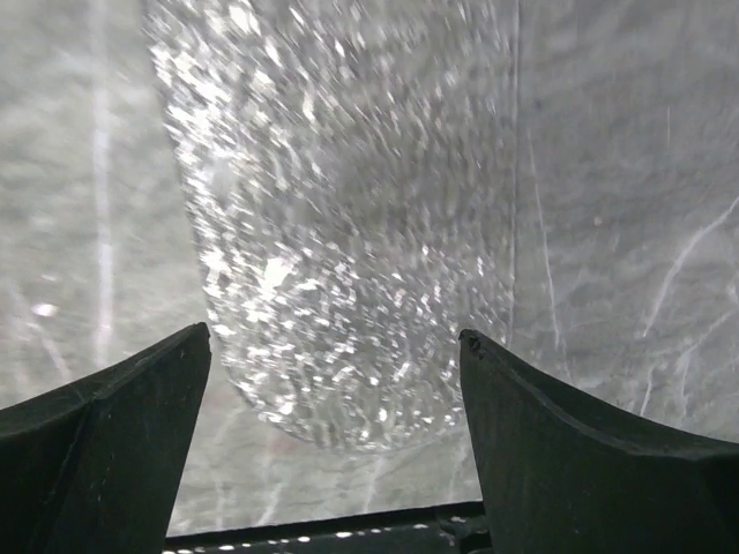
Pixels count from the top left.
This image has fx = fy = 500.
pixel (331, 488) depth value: 9.4 in.
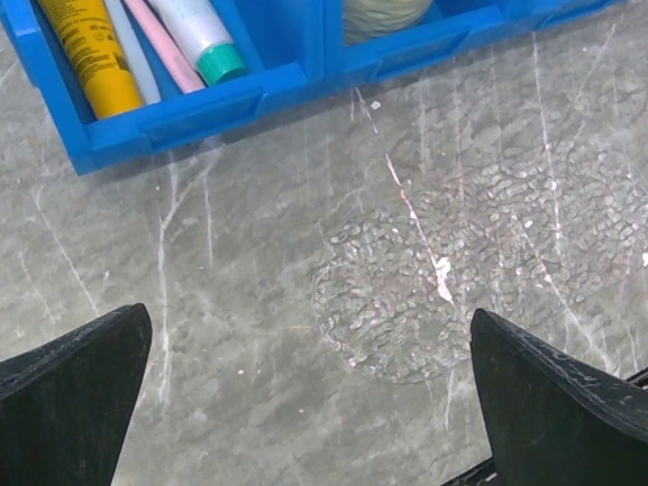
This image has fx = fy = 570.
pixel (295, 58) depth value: 13.3 in.
